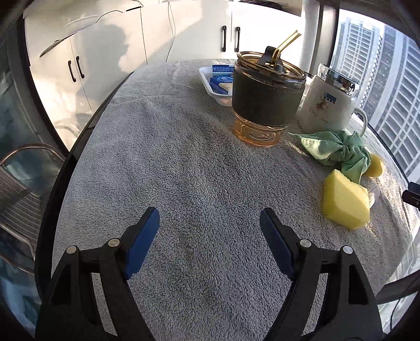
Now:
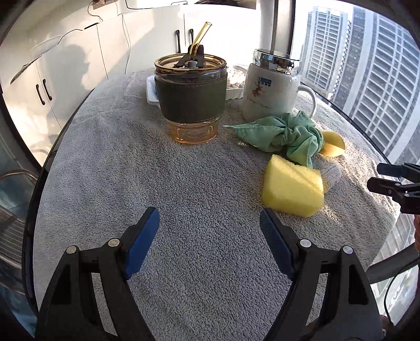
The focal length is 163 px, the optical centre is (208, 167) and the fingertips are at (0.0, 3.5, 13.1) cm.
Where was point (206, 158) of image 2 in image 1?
[273, 163]
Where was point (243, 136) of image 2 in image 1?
[307, 146]
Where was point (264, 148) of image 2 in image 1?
[323, 161]
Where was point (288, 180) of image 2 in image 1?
[347, 195]
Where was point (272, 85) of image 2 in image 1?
[336, 103]
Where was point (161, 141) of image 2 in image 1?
[227, 138]
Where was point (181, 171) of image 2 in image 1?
[251, 173]
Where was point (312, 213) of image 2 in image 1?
[358, 226]
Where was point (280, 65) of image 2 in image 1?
[343, 85]
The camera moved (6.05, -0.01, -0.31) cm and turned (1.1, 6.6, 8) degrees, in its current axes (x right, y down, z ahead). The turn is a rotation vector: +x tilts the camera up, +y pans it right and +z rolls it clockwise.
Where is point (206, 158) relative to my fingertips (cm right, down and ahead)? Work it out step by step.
In image 1: (273, 163)
Lens distortion: too large to triangulate
Depth ~ 20.5 cm
Right of the camera = (x - centre x) * depth / focal length = (206 - 208) * 20.5 / 163 = -0.3 cm
Down from the camera = (y - centre y) * depth / focal length = (158 - 167) * 20.5 / 163 = -1.1 cm
Offset = (right, down, depth) - fingertips = (-0.3, -1.1, 20.5) - (0.0, 3.5, 13.1) = (-0.3, -4.6, 7.4) cm
Between the fingers? no
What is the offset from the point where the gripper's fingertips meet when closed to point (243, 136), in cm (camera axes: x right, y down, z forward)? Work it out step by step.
In image 1: (307, 146)
Lens distortion: too large to triangulate
Depth ~ 20.7 cm
Right of the camera ~ 4.6 cm
Down from the camera ~ -4.2 cm
Offset = (right, down, depth) - fingertips = (4.6, -4.2, 20.7) - (0.0, 3.5, 13.1) = (4.6, -7.7, 7.6) cm
Between the fingers? no
